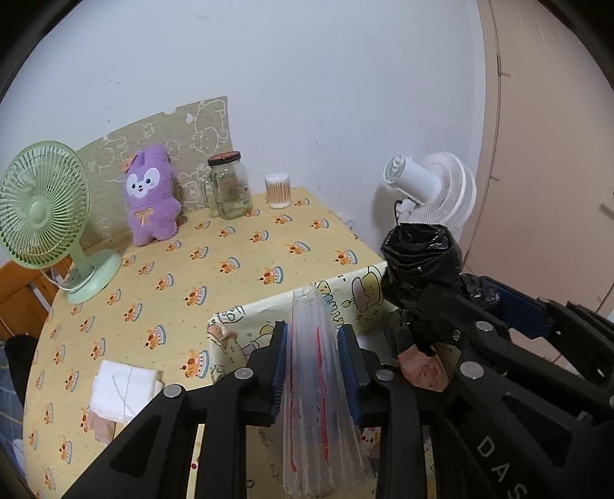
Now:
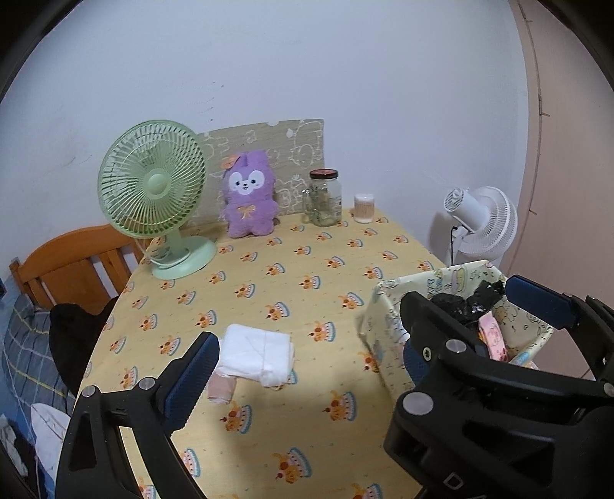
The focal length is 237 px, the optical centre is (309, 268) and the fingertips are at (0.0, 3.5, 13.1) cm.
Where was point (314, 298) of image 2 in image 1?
[195, 317]
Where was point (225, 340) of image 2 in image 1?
[96, 380]
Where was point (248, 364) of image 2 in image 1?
[113, 408]
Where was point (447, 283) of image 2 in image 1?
[345, 299]
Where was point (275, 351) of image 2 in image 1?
[137, 394]
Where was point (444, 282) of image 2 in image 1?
[338, 298]
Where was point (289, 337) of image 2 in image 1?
[154, 374]
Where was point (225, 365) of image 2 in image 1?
[96, 408]
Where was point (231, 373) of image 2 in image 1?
[104, 416]
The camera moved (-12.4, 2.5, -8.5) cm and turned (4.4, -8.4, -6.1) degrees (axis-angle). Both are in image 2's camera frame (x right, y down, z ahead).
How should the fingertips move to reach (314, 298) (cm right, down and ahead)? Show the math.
Match in image 1: (195, 317)
Lens distortion: too large to triangulate
Estimated depth ≈ 38.3 cm
Right of the camera = (x − centre x) × depth ÷ focal length = (314 − 309) × 38.3 ÷ 237 = 0.8 cm
Down from the camera = (y − centre y) × depth ÷ focal length = (298 − 268) × 38.3 ÷ 237 = 4.8 cm
Offset = (right, down, depth) − fingertips = (0.8, 4.8, 38.3) − (0.0, 3.5, 13.1) = (0.8, 1.3, 25.2) cm
Between the fingers? no
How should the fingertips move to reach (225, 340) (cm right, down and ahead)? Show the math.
Match in image 1: (96, 380)
Lens distortion: too large to triangulate
Estimated depth ≈ 27.3 cm
Right of the camera ≈ -10.5 cm
Down from the camera ≈ 8.9 cm
Offset = (right, down, depth) − fingertips = (-10.5, 8.9, 27.3) − (0.0, 3.5, 13.1) = (-10.5, 5.4, 14.2) cm
Between the fingers? no
